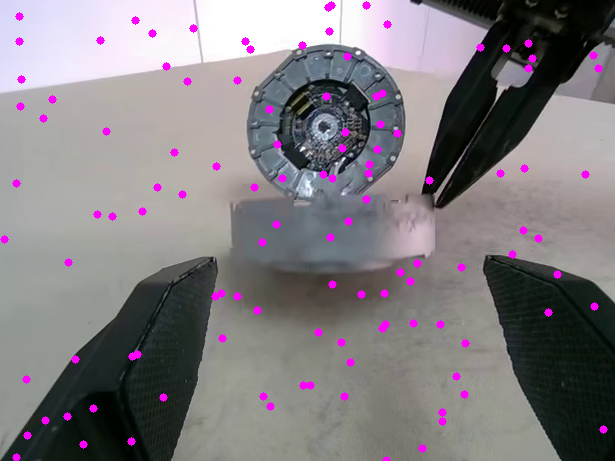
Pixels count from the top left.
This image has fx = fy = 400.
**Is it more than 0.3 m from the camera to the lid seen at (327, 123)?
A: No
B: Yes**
A

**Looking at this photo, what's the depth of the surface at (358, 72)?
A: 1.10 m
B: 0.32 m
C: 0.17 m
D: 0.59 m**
C

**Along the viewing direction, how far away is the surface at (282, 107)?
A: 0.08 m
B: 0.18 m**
B

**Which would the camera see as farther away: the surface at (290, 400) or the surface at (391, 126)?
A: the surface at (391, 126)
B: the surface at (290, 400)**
A

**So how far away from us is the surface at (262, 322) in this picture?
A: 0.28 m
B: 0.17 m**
B

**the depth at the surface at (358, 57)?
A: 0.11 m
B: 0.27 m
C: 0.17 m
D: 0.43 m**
C

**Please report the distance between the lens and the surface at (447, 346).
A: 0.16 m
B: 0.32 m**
A

